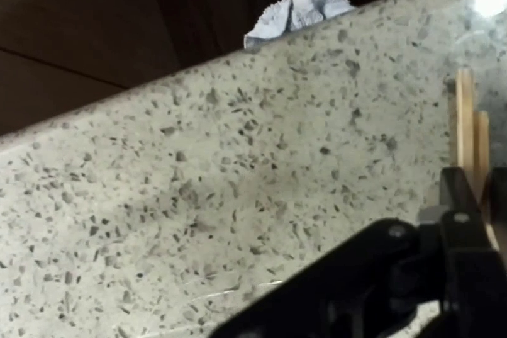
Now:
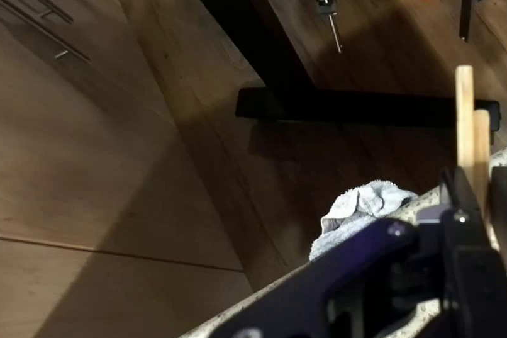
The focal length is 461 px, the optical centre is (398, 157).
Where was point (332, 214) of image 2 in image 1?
[257, 32]
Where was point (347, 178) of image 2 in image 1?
hidden
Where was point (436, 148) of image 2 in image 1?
hidden
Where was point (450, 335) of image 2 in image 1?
on the gripper
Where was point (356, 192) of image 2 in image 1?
[289, 1]
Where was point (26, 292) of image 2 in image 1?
out of view
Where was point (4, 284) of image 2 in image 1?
out of view
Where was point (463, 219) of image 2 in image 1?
on the gripper
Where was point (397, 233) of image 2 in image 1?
on the gripper
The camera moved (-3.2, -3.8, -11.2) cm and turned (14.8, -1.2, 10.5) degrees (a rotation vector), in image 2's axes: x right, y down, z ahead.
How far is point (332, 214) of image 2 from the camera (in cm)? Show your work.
Same point in image 1: (257, 32)
Lens distortion: small
Without the rotation = (257, 32) rotated by (-14.8, 1.2, -10.5) degrees = (262, 179)
Disparity in x = 262 - 332 = -70 px
Pixels from centre = 262 - 398 = -136 px
Depth = (focal length * move right - pixels from centre * move ahead) / disparity = (461 * (-3.2) - (-136) * (-11.2)) / (-70) = (-1475.2 - 1523.2) / (-70) = -2998.4 / (-70) = 42.8 cm
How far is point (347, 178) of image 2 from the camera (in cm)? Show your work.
Same point in image 1: hidden, so can't triangulate
Depth ~ 120.0 cm
